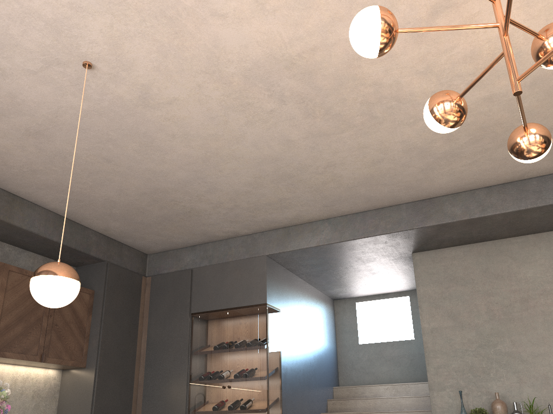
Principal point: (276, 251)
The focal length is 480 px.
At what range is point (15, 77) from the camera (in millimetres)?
3053

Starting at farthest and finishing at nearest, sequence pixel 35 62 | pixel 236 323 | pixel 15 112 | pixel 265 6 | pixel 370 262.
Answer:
1. pixel 370 262
2. pixel 236 323
3. pixel 15 112
4. pixel 35 62
5. pixel 265 6

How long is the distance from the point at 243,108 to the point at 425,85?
1.26 m

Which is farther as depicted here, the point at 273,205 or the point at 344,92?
the point at 273,205

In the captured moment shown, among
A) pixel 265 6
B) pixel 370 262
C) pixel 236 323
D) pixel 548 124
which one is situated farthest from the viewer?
pixel 370 262

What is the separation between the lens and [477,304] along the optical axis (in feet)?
16.5

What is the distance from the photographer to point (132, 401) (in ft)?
18.1

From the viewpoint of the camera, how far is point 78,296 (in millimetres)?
5237

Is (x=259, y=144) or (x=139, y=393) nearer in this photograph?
(x=259, y=144)

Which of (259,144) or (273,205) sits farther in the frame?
(273,205)

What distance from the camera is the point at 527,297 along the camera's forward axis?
4839mm

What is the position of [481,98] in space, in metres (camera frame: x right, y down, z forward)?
(1.44, -1.07, 3.35)

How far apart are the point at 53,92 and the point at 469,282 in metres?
4.29

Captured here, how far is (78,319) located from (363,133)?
11.8 feet

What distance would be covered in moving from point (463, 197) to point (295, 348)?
8.52ft

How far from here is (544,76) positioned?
10.3 ft

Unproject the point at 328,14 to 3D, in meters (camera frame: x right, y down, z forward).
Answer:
(0.28, -1.31, 2.63)

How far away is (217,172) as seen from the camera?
425 centimetres

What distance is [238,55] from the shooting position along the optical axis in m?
2.91

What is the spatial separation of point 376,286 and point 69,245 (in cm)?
405

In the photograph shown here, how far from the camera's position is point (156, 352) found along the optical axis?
18.6ft

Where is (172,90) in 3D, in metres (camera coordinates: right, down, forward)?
(-0.70, -1.08, 3.20)

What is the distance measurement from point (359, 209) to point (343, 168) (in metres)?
0.91
